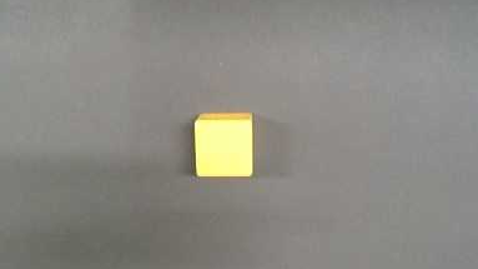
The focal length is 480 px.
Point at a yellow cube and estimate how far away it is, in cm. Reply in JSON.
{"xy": [222, 134], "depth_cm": 41.1}
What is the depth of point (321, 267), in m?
0.486
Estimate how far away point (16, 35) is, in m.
0.449
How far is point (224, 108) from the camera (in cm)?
45.9
